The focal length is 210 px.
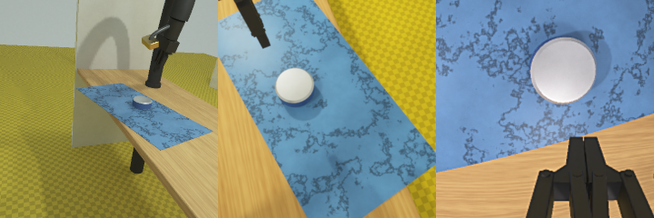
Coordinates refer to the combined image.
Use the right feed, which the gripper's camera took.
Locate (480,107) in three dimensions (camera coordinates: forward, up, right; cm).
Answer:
(28.4, 0.1, -9.1)

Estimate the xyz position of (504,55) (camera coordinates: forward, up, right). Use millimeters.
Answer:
(263, 69, -54)

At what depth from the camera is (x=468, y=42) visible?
24.9cm

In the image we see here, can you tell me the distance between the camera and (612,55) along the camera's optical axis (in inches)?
11.13

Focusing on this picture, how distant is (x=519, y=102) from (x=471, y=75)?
7.6cm

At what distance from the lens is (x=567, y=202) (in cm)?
37.8

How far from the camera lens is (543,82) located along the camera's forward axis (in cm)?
24.7

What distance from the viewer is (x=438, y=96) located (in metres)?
0.268

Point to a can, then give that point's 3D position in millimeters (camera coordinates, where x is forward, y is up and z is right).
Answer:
(562, 70), at (245, 46, 21)

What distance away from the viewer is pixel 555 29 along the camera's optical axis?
10.20 inches

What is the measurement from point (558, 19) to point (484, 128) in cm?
18.5

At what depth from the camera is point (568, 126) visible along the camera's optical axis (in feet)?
1.030

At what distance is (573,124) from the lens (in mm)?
314
